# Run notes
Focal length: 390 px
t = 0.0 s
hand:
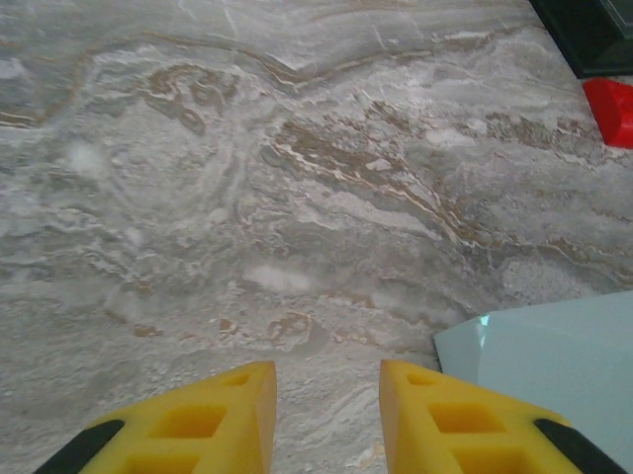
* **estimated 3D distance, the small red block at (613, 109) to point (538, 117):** 2.6 in
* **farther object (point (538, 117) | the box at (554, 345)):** point (538, 117)
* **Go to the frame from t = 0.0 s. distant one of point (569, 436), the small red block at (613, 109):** the small red block at (613, 109)
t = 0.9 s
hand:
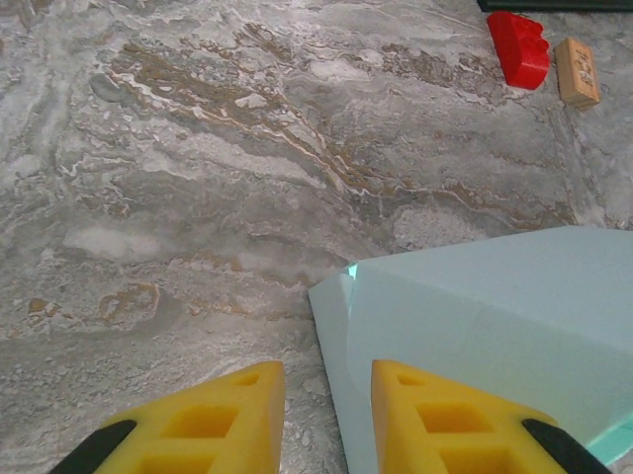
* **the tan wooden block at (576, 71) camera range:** 12.7 in
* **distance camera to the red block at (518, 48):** 11.4 in
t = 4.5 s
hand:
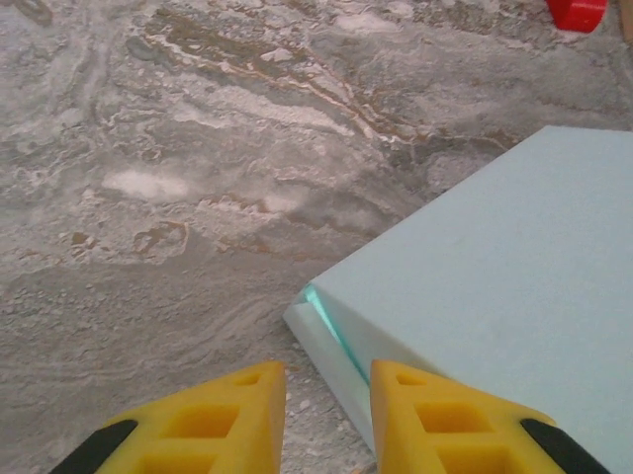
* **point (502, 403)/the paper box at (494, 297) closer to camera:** point (502, 403)
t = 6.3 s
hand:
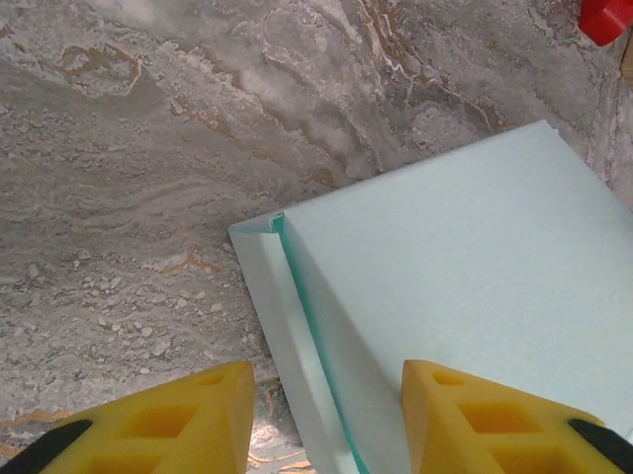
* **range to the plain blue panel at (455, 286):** 4.6 in
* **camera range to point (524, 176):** 6.0 in
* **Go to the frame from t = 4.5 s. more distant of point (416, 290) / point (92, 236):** point (92, 236)
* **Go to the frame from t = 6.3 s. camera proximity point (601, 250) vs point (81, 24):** point (81, 24)
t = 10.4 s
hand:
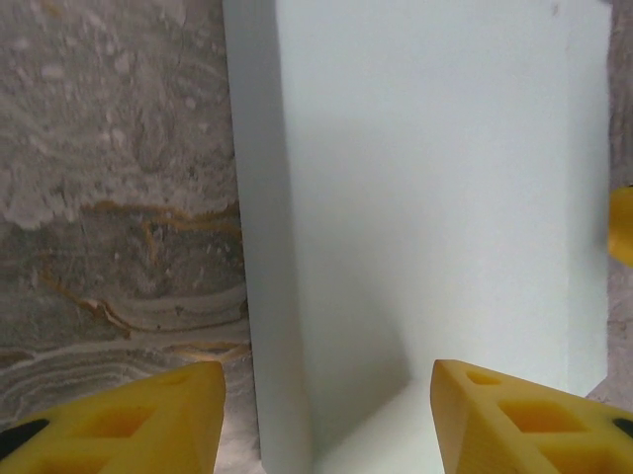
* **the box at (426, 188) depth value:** 3.7 in
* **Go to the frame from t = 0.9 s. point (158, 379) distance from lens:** 5.8 in
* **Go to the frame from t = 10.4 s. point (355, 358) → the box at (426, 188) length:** 1.7 in
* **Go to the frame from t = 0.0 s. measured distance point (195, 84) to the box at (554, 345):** 9.0 in
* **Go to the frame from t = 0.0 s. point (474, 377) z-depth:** 6.6 in
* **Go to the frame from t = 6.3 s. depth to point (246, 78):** 5.8 in
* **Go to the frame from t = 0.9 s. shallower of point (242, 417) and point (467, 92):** point (242, 417)
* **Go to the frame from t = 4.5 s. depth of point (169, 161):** 6.7 in
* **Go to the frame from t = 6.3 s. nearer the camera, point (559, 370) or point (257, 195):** point (559, 370)
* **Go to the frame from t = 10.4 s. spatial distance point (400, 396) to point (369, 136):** 2.5 in
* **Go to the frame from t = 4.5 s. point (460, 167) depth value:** 8.4 in
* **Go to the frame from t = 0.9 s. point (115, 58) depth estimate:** 7.0 in
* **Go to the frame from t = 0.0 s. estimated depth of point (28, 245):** 6.6 in
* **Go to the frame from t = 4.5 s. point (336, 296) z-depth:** 4.6 in
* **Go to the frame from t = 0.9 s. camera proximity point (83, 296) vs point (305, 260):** point (83, 296)
